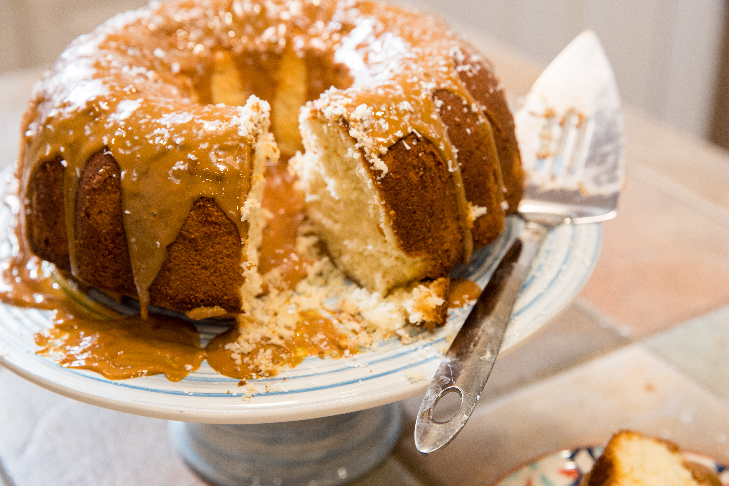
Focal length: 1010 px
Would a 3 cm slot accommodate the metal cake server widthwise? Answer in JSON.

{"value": false}

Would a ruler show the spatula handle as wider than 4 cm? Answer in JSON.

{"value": false}

